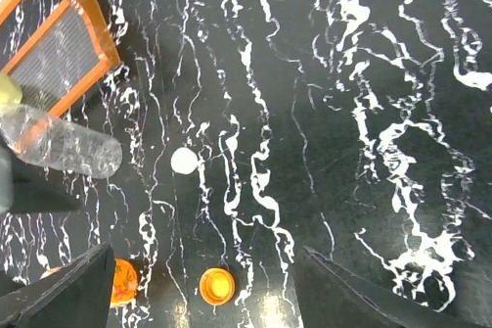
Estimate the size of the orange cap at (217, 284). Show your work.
True size ~ 4.0 cm
Endpoints: (217, 268), (217, 304)
Size in the image = 304 - 268 = 36 px
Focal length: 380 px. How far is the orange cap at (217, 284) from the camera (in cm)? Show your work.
Distance from the camera = focal length * true size / size in the image = 380 * 4.0 / 36 = 42.2 cm
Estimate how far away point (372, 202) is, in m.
0.369
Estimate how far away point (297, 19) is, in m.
0.436
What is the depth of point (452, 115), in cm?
34.3
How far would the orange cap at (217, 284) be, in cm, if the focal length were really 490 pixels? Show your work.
Distance from the camera = focal length * true size / size in the image = 490 * 4.0 / 36 = 54.4 cm
